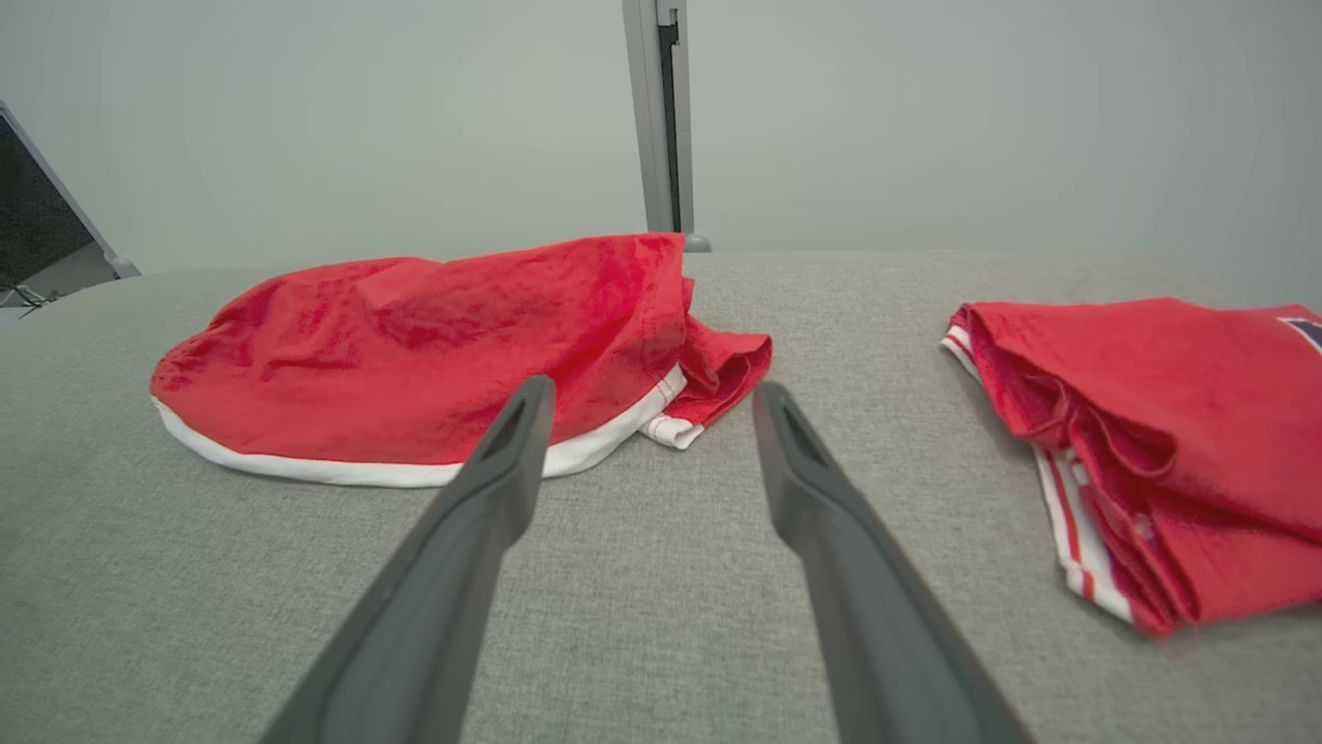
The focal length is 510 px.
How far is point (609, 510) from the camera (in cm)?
20.5
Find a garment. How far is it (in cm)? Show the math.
Position in the image: (342, 383)
Opposite edges: (154, 398), (767, 337)
Size in the image = √((767 − 154)² + (398 − 337)²) = 616 px
Physical size ≈ 31.1 cm
Distance = focal length × physical size / size in the image = 510 × 31.1 / 616 = 25.7 cm
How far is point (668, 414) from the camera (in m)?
0.234
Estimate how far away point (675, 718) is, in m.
0.151
